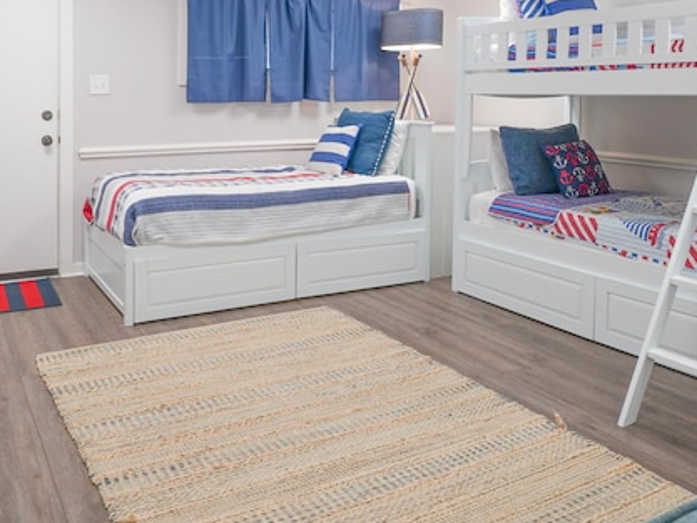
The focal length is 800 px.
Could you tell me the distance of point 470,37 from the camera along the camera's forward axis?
4.32 m

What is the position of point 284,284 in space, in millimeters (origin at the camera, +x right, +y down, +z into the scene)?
(-352, 131, 4473)

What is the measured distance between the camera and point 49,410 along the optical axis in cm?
296

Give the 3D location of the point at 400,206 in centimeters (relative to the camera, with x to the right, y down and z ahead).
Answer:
(31, -33, 479)

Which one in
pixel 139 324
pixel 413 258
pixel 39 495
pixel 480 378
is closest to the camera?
pixel 39 495

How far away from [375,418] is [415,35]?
11.3ft

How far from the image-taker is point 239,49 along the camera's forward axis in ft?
18.0

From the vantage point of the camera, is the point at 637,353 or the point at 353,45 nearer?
the point at 637,353

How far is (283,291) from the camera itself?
447 centimetres

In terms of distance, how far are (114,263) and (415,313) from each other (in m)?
1.63

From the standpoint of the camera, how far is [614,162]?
4.86 metres

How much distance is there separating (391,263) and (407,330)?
0.95 meters

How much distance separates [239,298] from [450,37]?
3.12m

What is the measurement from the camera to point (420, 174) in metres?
4.89

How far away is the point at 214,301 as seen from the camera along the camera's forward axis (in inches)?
168

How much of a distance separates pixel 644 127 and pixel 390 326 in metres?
2.00

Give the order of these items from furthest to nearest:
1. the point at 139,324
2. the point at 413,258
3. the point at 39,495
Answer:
1. the point at 413,258
2. the point at 139,324
3. the point at 39,495

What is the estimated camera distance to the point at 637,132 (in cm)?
467

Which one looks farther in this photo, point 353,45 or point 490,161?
point 353,45

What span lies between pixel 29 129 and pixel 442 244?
2630 millimetres

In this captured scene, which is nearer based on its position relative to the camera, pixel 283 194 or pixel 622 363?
pixel 622 363

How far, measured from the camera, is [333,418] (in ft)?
9.22

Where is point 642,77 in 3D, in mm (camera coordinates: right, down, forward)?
(1235, -772, 3286)
